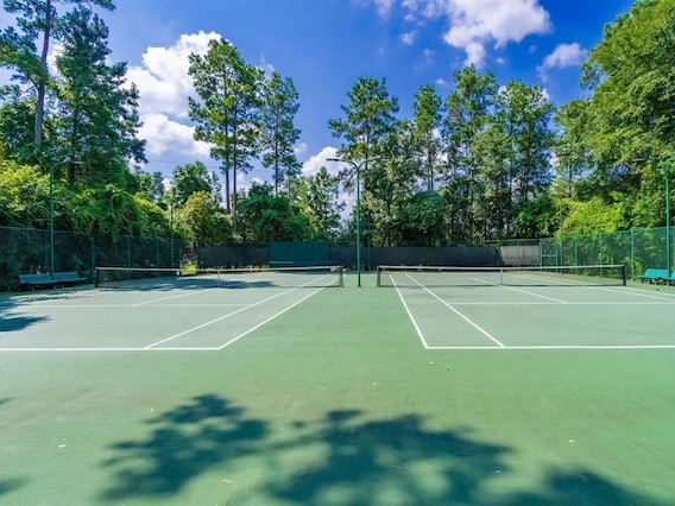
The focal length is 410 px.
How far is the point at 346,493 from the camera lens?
2.52 meters

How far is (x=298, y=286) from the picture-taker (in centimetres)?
1909

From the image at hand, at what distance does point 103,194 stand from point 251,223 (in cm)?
1637

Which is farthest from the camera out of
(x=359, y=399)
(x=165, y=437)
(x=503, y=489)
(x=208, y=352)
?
(x=208, y=352)

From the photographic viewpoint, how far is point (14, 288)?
1810cm

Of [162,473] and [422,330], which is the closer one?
[162,473]

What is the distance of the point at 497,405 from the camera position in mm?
3926

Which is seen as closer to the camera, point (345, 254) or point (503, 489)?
point (503, 489)

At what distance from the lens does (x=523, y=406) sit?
12.7 ft

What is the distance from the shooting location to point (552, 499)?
2410mm

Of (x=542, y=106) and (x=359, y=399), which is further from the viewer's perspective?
(x=542, y=106)

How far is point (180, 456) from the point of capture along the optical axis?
304 cm

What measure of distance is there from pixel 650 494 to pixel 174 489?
2.95 metres

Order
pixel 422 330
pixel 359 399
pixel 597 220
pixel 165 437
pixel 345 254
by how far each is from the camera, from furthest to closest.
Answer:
pixel 345 254 → pixel 597 220 → pixel 422 330 → pixel 359 399 → pixel 165 437

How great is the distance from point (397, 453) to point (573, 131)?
3222cm

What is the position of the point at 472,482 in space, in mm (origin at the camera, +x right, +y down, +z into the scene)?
(874, 1485, 2610)

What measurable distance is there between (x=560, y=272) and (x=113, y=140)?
31146mm

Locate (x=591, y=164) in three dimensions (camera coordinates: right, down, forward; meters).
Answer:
(16.74, -5.84, 26.35)

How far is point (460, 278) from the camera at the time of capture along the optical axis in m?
24.8

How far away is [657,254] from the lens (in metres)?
18.1

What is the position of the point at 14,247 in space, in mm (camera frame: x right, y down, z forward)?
(-14085, -239, 18320)

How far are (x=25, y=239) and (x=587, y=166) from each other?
108ft

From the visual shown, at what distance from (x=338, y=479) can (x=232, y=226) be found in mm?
37740
